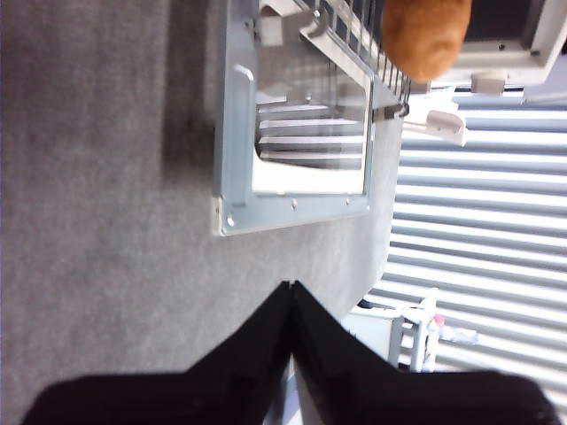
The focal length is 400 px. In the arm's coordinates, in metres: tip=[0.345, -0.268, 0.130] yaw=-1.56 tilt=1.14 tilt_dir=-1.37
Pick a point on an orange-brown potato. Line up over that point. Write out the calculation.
Orange-brown potato: at (425, 36)
Going straight down, the gripper lands at: (49, 263)
Error right in the picture ≈ 0.185 m
Error up in the picture ≈ 0.114 m
Picture right, in the arm's axes = (cos(yaw), sin(yaw)) = (cos(-1.56), sin(-1.56)) = (0.011, -1.000)
Picture up, in the arm's axes = (-sin(yaw), cos(yaw)) = (1.000, 0.011)
Move = error right · picture right + error up · picture up = 0.185 · (0.011, -1.000) + 0.114 · (1.000, 0.011) = (0.116, -0.184) m
New position = tip + move = (0.345, -0.268) + (0.116, -0.184) = (0.461, -0.452) m
Length of the move = √(0.116² + (-0.184)²) = 0.218 m
Lined up already (within 0.02 m)? 0.218 ≥ 0.02, so no
